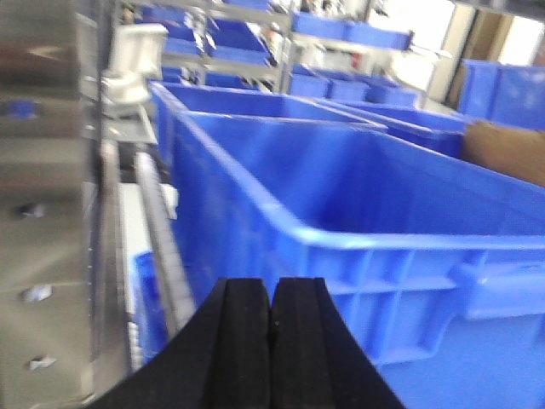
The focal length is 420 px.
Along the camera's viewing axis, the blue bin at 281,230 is 23.7 cm out.
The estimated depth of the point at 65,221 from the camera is 21.0 cm.
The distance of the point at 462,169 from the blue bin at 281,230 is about 34.9 cm.
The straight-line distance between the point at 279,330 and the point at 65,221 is 15.7 cm.
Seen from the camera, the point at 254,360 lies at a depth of 8.3 cm.
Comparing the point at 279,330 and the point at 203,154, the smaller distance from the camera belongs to the point at 279,330.
